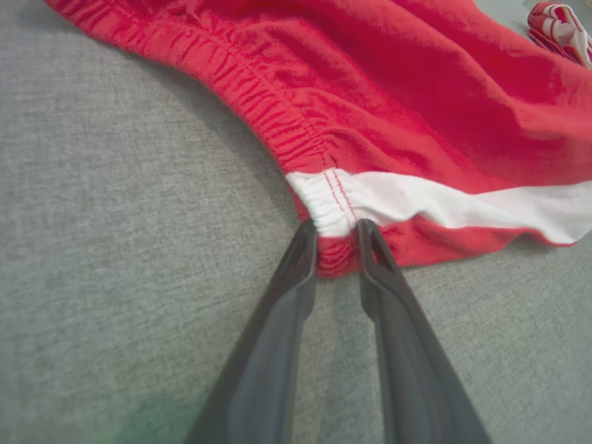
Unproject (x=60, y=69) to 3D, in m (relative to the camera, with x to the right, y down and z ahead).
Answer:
(-0.079, -0.051, 0.103)

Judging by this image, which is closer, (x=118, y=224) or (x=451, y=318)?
(x=118, y=224)

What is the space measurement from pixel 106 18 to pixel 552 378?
0.755 feet

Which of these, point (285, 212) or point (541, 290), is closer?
point (285, 212)

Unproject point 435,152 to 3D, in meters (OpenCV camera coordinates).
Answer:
(0.068, -0.034, 0.139)

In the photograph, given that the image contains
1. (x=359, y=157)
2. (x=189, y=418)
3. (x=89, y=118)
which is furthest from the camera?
(x=359, y=157)

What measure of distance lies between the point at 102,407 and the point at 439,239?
0.119m

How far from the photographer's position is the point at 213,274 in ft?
0.300

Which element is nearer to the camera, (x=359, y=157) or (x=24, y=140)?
(x=24, y=140)

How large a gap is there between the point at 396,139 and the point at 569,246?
0.122 m

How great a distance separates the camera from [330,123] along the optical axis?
0.397 feet

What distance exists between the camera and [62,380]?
7.3 centimetres

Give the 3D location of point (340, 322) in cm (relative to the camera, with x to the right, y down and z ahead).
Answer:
(1.5, 3.3, 9.7)

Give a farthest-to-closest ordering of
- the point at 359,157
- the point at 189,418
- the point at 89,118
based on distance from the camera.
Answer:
the point at 359,157
the point at 89,118
the point at 189,418

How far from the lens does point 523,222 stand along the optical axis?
13.3cm

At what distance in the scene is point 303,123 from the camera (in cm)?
11.3

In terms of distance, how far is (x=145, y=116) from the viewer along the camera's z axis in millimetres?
105

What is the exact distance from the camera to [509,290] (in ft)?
0.409

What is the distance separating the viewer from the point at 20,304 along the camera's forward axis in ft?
0.249

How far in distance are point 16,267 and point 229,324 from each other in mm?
54

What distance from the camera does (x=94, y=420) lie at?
2.84 inches

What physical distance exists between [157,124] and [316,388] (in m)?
0.099
